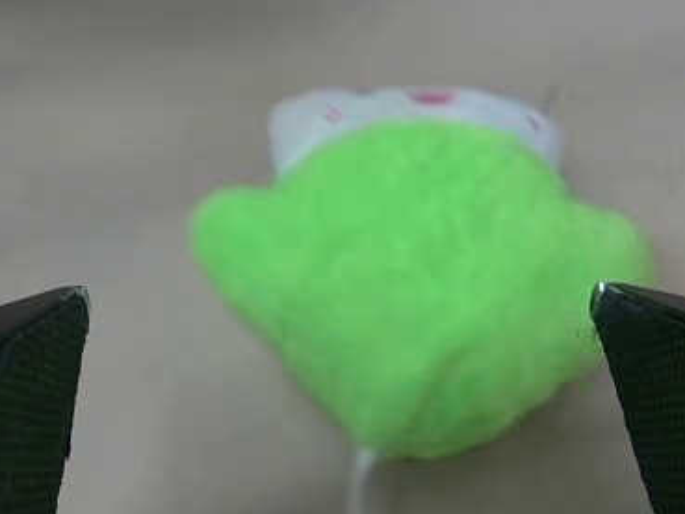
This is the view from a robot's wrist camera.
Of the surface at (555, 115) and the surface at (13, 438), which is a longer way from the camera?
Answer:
The surface at (555, 115).
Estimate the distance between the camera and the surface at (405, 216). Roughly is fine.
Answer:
Approx. 139 mm.
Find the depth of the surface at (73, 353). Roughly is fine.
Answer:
Approx. 94 mm.
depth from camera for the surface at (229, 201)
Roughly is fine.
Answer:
Approx. 159 mm.
